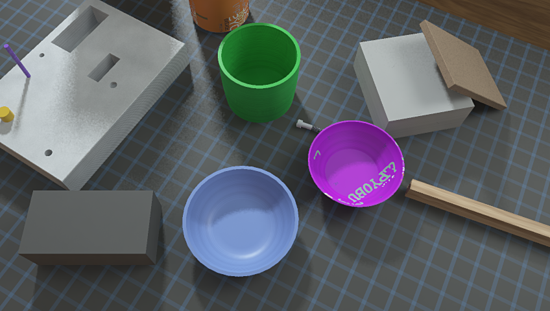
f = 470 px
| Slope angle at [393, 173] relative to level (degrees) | 54 |
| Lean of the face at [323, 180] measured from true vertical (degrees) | 42 |
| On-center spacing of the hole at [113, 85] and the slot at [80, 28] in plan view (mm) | 84 |
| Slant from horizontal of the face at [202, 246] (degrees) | 51 |
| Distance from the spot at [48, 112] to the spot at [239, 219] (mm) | 206 |
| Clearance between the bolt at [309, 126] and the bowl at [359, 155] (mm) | 16 |
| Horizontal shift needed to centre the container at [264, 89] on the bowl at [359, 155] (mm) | 128 |
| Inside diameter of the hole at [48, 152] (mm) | 7 |
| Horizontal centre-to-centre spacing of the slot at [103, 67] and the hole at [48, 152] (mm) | 101 |
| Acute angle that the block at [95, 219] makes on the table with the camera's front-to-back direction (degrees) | 87 |
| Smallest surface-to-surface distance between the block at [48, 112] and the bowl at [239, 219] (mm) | 100 |
